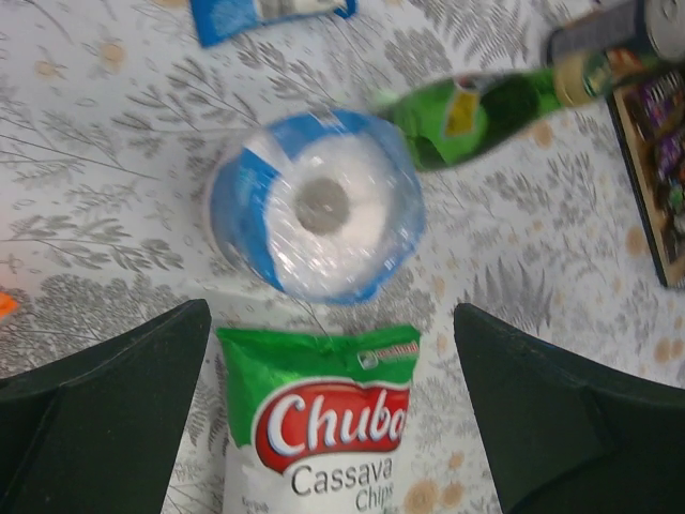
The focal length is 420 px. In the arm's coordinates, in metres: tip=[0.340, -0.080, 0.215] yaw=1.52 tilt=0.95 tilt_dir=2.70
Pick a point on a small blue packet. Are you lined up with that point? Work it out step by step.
Small blue packet: pixel (222, 20)
Spot straight below the gripper: (214, 277)
Error right in the picture ≈ 0.002 m
Error up in the picture ≈ 0.185 m
Picture right, in the arm's axes = (cos(yaw), sin(yaw)) = (cos(1.52), sin(1.52)) = (0.051, 0.999)
Picture up, in the arm's axes = (-sin(yaw), cos(yaw)) = (-0.999, 0.051)
Move = error right · picture right + error up · picture up = 0.002 · (0.051, 0.999) + 0.185 · (-0.999, 0.051) = (-0.185, 0.011) m
Target = tip + move = (0.340, -0.080) + (-0.185, 0.011) = (0.155, -0.069) m
Distance to move = √((-0.185)² + 0.011²) = 0.185 m
Lined up (within 0.02 m)? 0.185 ≥ 0.02, so no
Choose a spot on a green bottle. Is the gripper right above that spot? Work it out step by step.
Green bottle: pixel (451, 120)
Spot straight below the gripper: (214, 277)
Error right in the picture ≈ 0.132 m
Error up in the picture ≈ 0.108 m
Picture right, in the arm's axes = (cos(yaw), sin(yaw)) = (cos(1.52), sin(1.52)) = (0.051, 0.999)
Picture up, in the arm's axes = (-sin(yaw), cos(yaw)) = (-0.999, 0.051)
Move = error right · picture right + error up · picture up = 0.132 · (0.051, 0.999) + 0.108 · (-0.999, 0.051) = (-0.101, 0.137) m
Target = tip + move = (0.340, -0.080) + (-0.101, 0.137) = (0.239, 0.057) m
Distance to move = √((-0.101)² + 0.137²) = 0.170 m
Lined up (within 0.02 m)? 0.170 ≥ 0.02, so no
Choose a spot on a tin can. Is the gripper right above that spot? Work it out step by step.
Tin can: pixel (638, 32)
Spot straight below the gripper: (214, 277)
Error right in the picture ≈ 0.345 m
Error up in the picture ≈ 0.216 m
Picture right, in the arm's axes = (cos(yaw), sin(yaw)) = (cos(1.52), sin(1.52)) = (0.051, 0.999)
Picture up, in the arm's axes = (-sin(yaw), cos(yaw)) = (-0.999, 0.051)
Move = error right · picture right + error up · picture up = 0.345 · (0.051, 0.999) + 0.216 · (-0.999, 0.051) = (-0.198, 0.356) m
Target = tip + move = (0.340, -0.080) + (-0.198, 0.356) = (0.142, 0.276) m
Distance to move = √((-0.198)² + 0.356²) = 0.407 m
Lined up (within 0.02 m)? 0.407 ≥ 0.02, so no
